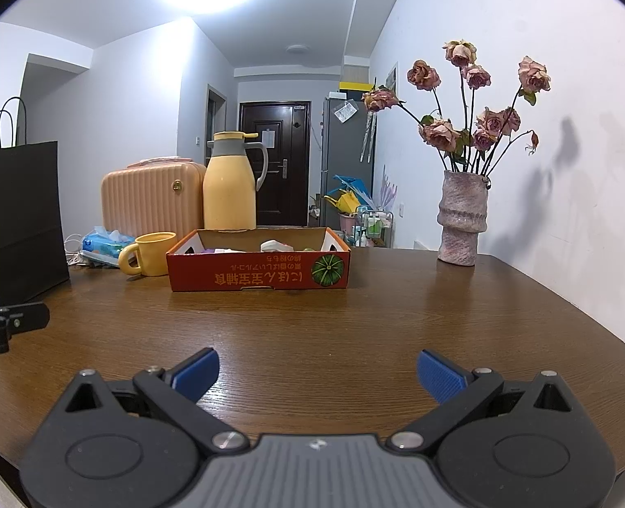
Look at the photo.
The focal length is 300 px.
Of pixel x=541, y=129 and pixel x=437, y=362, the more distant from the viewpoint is pixel x=541, y=129.
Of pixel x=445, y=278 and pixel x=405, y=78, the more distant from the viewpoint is pixel x=405, y=78.
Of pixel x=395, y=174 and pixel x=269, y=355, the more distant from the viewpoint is pixel x=395, y=174.
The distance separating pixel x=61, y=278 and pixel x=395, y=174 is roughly 88.1 inches.
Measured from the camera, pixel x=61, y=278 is 21.1 inches away.
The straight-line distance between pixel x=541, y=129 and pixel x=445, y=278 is 20.1 inches.
